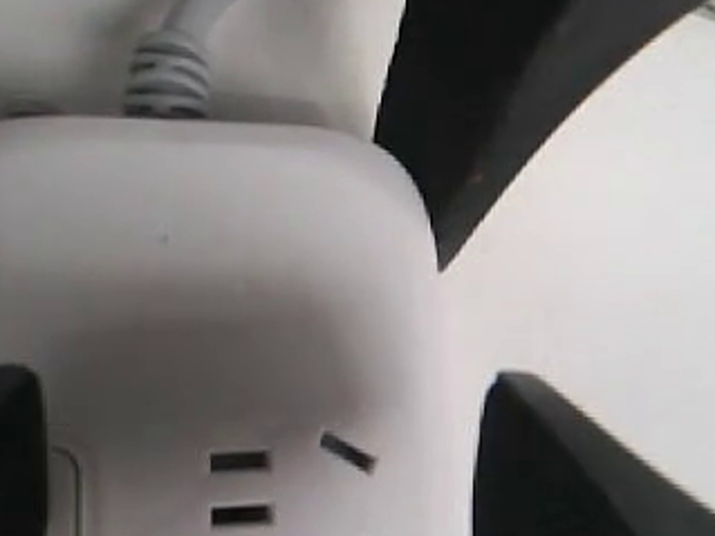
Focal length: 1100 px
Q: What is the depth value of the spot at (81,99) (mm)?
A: 163 mm.
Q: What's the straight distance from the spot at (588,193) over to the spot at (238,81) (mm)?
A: 64 mm.
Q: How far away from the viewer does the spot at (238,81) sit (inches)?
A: 6.9 in.
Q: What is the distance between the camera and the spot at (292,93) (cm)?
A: 17.8 cm.
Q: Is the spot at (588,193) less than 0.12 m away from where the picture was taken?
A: No.
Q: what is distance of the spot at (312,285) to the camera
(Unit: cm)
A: 14.3 cm.
